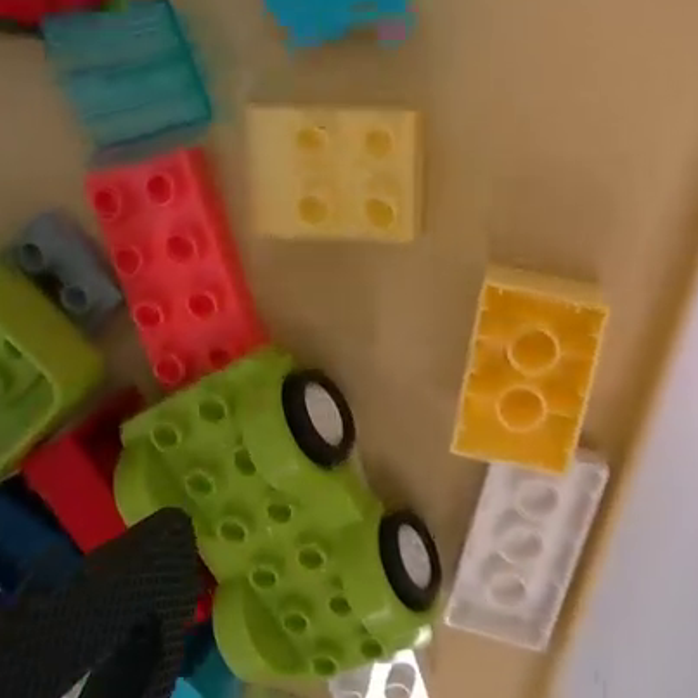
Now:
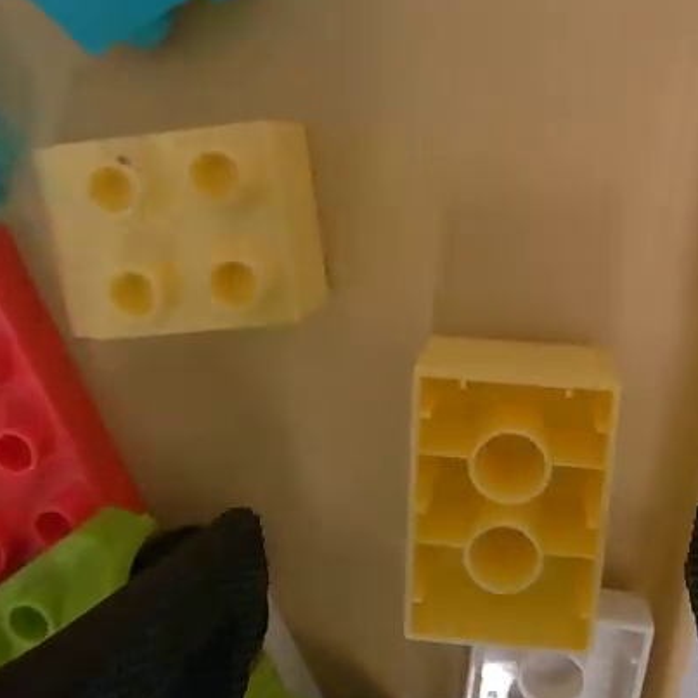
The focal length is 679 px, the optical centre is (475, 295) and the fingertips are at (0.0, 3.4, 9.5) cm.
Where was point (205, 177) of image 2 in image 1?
[372, 145]
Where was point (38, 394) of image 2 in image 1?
[221, 268]
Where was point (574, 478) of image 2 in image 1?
[572, 365]
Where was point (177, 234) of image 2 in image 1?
[347, 178]
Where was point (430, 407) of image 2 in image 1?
[489, 304]
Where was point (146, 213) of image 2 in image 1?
[330, 162]
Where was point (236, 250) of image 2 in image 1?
[384, 193]
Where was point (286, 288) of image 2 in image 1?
[411, 220]
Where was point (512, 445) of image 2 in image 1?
[537, 338]
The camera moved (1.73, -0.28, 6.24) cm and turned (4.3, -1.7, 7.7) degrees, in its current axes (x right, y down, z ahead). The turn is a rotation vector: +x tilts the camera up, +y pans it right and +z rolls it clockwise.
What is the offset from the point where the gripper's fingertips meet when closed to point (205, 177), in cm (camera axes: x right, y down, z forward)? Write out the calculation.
Same point in image 1: (372, 145)
Lens distortion: small
Without the rotation = (372, 145) rotated by (-4.3, 1.7, -7.7) degrees = (378, 212)
Parallax in x = 378 - 205 = 173 px
Pixels from centre = 378 - 475 = -97 px
Depth = (focal length * move right - pixels from centre * move ahead) / parallax = (679 * 1.73 - (-97) * 6.24) / 173 = (1174.67 - (-605.28)) / 173 = 1779.95 / 173 = 10.3 cm
Right of the camera = (x - centre x) * depth / focal length = (205 - 475) * 10.3 / 679 = -4.1 cm
Down from the camera = (y - centre y) * depth / focal length = (177 - 295) * 10.3 / 679 = -1.8 cm
Offset = (right, down, depth) - fingertips = (-4.1, -1.8, 10.3) - (0.0, 3.4, 9.5) = (-4.1, -5.2, 0.8) cm
Would the fingertips close on that exact spot? no
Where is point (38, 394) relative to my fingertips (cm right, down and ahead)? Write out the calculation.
Same point in image 1: (221, 268)
Lens distortion: small
Without the rotation = (221, 268) rotated by (-4.3, 1.7, -7.7) degrees = (245, 351)
Parallax in x = 245 - 38 = 207 px
Pixels from centre = 245 - 475 = -230 px
Depth = (focal length * move right - pixels from centre * move ahead) / parallax = (679 * 1.73 - (-230) * 6.24) / 207 = (1174.67 - (-1435.2)) / 207 = 2609.87 / 207 = 12.6 cm
Right of the camera = (x - centre x) * depth / focal length = (38 - 475) * 12.6 / 679 = -8.1 cm
Down from the camera = (y - centre y) * depth / focal length = (394 - 295) * 12.6 / 679 = 1.8 cm
Offset = (right, down, depth) - fingertips = (-8.1, 1.8, 12.6) - (0.0, 3.4, 9.5) = (-8.1, -1.6, 3.1) cm
Would the fingertips close on that exact spot? no
